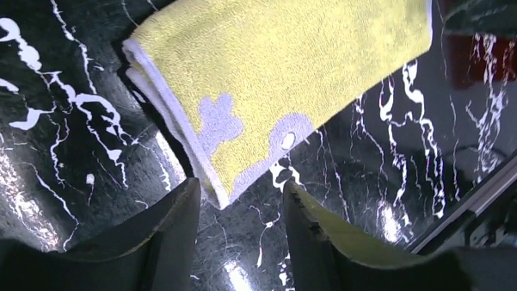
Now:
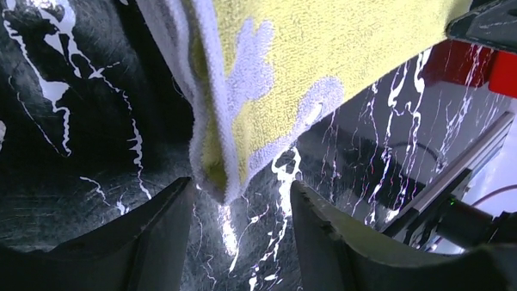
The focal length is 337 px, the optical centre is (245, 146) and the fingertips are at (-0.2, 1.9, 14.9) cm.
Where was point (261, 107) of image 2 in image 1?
[237, 143]
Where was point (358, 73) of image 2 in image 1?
[320, 105]
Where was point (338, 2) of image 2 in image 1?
[283, 64]
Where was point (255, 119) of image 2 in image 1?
[235, 151]
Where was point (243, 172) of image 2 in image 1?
[228, 187]
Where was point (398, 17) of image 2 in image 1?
[347, 58]
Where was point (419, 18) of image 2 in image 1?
[371, 52]
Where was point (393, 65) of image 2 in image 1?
[358, 91]
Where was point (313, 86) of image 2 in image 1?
[277, 122]
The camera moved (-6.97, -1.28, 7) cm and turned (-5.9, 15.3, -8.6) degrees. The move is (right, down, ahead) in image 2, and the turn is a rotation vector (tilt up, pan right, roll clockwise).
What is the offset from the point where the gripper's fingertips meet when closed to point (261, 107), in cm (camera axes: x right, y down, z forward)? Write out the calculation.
Same point in image 1: (237, 143)
Lens distortion: small
Without the rotation = (237, 143) rotated by (5.9, -15.3, 8.6) degrees = (147, 99)
Disparity in x = 147 - 261 = -114 px
Pixels from centre = 147 - 245 = -98 px
Depth = (focal length · move right - pixels from centre · move ahead) / disparity = (337 · (-6.97) - (-98) · 7) / (-114) = (-2348.89 - (-686)) / (-114) = -1662.89 / (-114) = 14.6 cm
Right of the camera = (x - centre x) · depth / focal length = (261 - 245) · 14.6 / 337 = 0.7 cm
Down from the camera = (y - centre y) · depth / focal length = (107 - 146) · 14.6 / 337 = -1.7 cm
Offset = (right, down, depth) - fingertips = (0.7, -1.7, 14.6) - (-0.2, 1.9, 14.9) = (0.9, -3.6, -0.3) cm
Would closing now pinch that exact spot? no
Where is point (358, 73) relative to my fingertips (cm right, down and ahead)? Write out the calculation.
Same point in image 1: (320, 105)
Lens distortion: small
Without the rotation = (320, 105) rotated by (5.9, -15.3, 8.6) degrees = (237, 76)
Disparity in x = 237 - 358 = -121 px
Pixels from centre = 237 - 245 = -8 px
Depth = (focal length · move right - pixels from centre · move ahead) / disparity = (337 · (-6.97) - (-8) · 7) / (-121) = (-2348.89 - (-56)) / (-121) = -2292.89 / (-121) = 18.9 cm
Right of the camera = (x - centre x) · depth / focal length = (358 - 245) · 18.9 / 337 = 6.3 cm
Down from the camera = (y - centre y) · depth / focal length = (73 - 146) · 18.9 / 337 = -4.1 cm
Offset = (right, down, depth) - fingertips = (6.3, -4.1, 18.9) - (-0.2, 1.9, 14.9) = (6.5, -6.0, 4.0) cm
Would closing now pinch that exact spot? no
